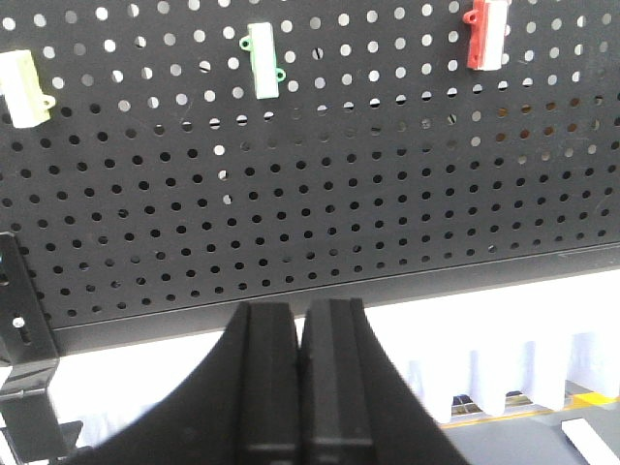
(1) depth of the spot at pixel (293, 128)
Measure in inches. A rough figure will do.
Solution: 11 inches
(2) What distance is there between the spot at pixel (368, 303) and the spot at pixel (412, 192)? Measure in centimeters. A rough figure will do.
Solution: 9 centimeters
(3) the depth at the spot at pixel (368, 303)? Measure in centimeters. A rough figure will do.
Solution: 34 centimeters
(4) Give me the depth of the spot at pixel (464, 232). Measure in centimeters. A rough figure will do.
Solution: 33 centimeters
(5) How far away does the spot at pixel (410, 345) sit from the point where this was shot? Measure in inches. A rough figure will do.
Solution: 13 inches
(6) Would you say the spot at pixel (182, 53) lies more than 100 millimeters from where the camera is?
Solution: yep
